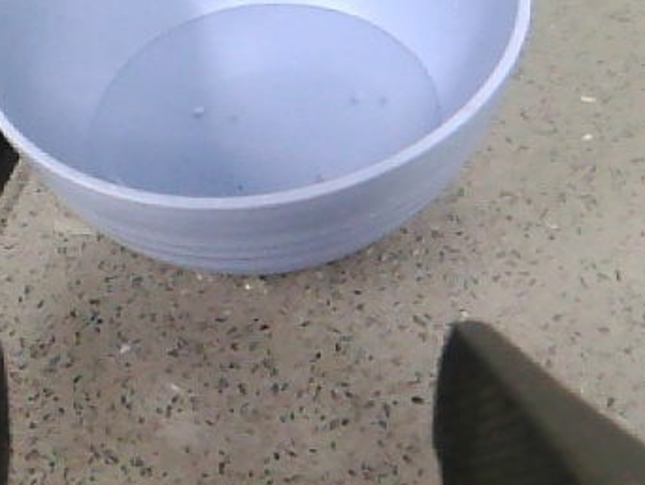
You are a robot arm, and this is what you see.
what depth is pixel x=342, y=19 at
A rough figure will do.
307 millimetres.

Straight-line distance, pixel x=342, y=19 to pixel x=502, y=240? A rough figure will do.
91 millimetres.

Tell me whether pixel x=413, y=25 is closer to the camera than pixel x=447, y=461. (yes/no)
No.

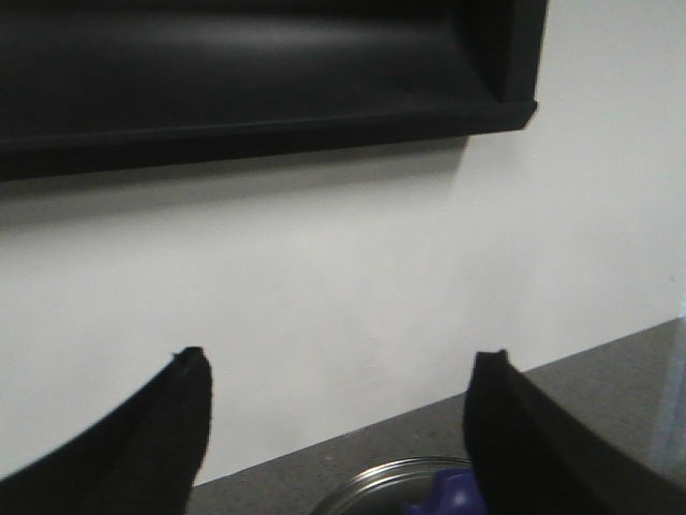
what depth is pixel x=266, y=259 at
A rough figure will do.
438 millimetres.

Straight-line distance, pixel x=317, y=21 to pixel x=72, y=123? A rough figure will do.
170 millimetres.

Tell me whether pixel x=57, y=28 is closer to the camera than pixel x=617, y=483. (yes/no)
No.

